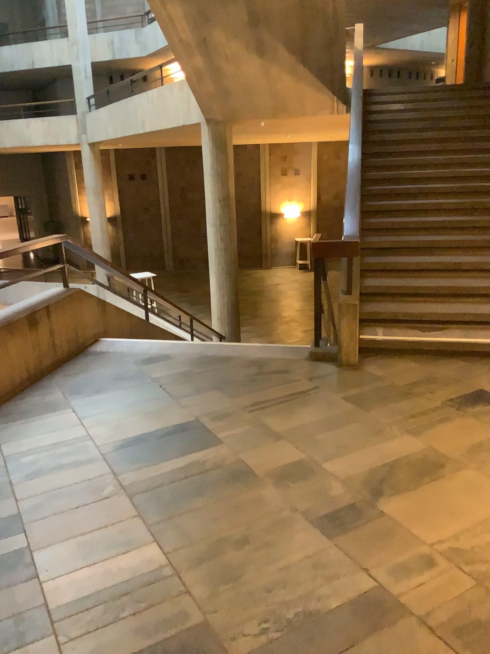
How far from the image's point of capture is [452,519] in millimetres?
2306

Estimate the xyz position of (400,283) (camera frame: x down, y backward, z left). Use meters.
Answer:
(-0.39, -4.91, -1.39)

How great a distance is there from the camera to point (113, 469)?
277 cm

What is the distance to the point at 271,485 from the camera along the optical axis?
2.61 meters

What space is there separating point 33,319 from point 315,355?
7.02 feet

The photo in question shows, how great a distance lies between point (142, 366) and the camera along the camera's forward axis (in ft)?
13.8

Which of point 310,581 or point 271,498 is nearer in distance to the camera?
point 310,581

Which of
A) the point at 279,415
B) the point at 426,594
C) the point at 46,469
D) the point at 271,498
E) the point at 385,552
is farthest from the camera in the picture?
the point at 279,415

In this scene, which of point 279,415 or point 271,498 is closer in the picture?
point 271,498

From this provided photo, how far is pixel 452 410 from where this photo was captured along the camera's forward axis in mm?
3304

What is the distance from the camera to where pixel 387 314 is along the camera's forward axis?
465cm

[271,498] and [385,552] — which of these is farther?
[271,498]

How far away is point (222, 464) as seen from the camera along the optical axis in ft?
9.19

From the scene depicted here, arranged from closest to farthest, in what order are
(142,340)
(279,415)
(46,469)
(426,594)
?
(426,594), (46,469), (279,415), (142,340)

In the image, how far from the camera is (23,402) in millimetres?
3579

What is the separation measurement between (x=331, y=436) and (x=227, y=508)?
849 millimetres

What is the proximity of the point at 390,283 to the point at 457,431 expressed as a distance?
214cm

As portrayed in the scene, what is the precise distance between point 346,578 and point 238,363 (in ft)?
7.71

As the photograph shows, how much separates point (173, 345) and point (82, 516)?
2.36 m

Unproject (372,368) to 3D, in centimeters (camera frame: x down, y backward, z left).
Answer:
(30, -399, -92)

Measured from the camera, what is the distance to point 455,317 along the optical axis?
4.47m

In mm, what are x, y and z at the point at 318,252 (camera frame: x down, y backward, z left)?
(-528, -3883, -518)

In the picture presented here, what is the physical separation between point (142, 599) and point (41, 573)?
0.43 m
